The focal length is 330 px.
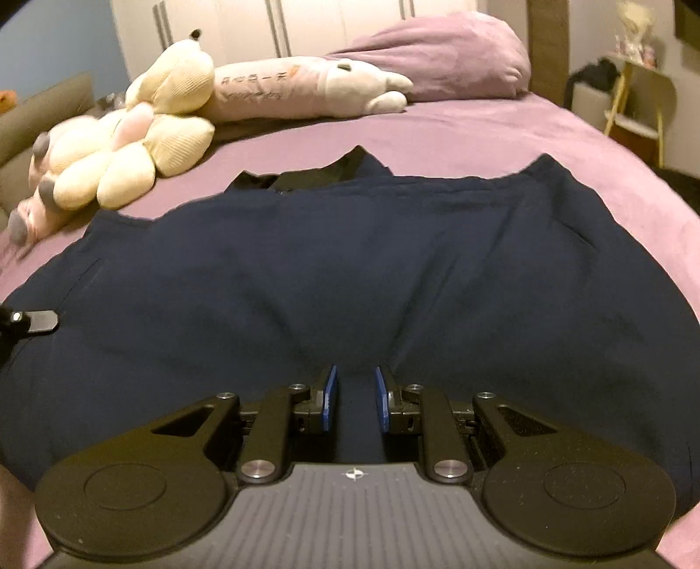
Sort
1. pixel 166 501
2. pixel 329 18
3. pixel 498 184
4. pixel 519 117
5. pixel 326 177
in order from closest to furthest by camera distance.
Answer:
pixel 166 501 < pixel 498 184 < pixel 326 177 < pixel 519 117 < pixel 329 18

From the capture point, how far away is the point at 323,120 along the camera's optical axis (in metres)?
0.63

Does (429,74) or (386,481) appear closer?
(386,481)

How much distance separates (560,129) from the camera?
464mm

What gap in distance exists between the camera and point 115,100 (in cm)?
141.8

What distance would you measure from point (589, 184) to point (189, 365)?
452mm

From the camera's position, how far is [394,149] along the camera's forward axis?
1.476ft

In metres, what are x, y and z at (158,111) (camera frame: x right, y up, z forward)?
(-0.463, 0.436, 0.575)

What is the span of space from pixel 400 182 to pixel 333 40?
2.00m

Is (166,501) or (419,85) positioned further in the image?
(419,85)

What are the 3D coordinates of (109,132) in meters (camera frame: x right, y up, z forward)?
(-0.650, 0.434, 0.596)

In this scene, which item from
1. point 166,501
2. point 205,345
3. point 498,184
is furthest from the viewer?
point 498,184

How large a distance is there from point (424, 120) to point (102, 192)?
66.8cm

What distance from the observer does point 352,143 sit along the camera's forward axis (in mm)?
496

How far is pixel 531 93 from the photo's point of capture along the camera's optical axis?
2.252 feet

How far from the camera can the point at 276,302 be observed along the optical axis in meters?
0.16

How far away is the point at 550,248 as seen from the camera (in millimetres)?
164

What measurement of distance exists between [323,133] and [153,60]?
2156 mm

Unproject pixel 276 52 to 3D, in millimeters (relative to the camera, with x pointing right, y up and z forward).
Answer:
(-496, 1554, 1604)

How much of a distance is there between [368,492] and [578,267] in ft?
0.54

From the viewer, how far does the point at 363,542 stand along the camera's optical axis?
3.9cm

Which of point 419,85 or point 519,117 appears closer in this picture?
point 519,117

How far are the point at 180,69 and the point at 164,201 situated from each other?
0.34 m
